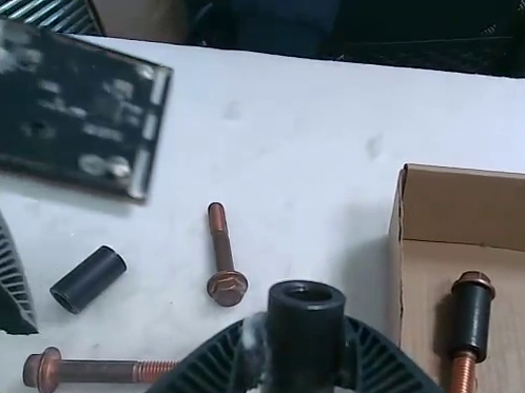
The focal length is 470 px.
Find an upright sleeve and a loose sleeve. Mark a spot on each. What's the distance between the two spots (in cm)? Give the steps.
Upright sleeve: pixel (302, 380), depth ≈ 12.0 cm
Loose sleeve: pixel (90, 276), depth ≈ 24.0 cm
Difference in the image plane ≈ 11.3 cm
Depth difference = 24.0 - 12.0 = 12.0 cm
Total distance = √(difference in the image plane² + depth difference²) = √(11.3² + 12.0²) = 16.5 cm
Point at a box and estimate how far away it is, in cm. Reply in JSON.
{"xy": [479, 205], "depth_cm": 24.6}
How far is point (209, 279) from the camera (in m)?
0.26
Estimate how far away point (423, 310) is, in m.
0.24
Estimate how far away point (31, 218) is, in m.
0.29
